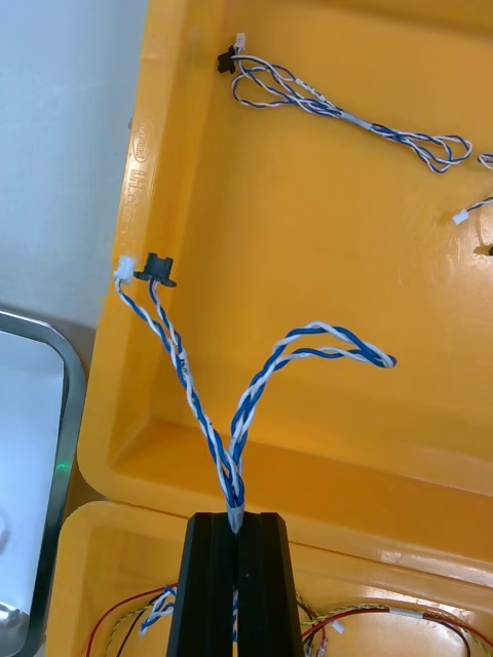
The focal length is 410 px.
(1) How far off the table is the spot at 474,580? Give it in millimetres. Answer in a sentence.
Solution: The spot at 474,580 is 63 mm above the table.
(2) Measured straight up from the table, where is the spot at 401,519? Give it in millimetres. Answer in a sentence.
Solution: Relative to the table, the height of the spot at 401,519 is 44 mm.
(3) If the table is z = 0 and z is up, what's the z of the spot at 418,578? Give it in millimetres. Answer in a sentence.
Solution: Relative to the table, the height of the spot at 418,578 is 63 mm.
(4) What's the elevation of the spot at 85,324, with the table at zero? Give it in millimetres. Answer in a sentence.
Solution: The spot at 85,324 is 0 mm above the table.
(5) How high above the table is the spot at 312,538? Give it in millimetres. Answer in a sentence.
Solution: The spot at 312,538 is 63 mm above the table.
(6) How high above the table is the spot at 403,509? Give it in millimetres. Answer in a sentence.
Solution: Measured up from the table, the spot at 403,509 is at 34 mm.
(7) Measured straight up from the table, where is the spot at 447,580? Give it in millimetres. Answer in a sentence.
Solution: Relative to the table, the height of the spot at 447,580 is 63 mm.
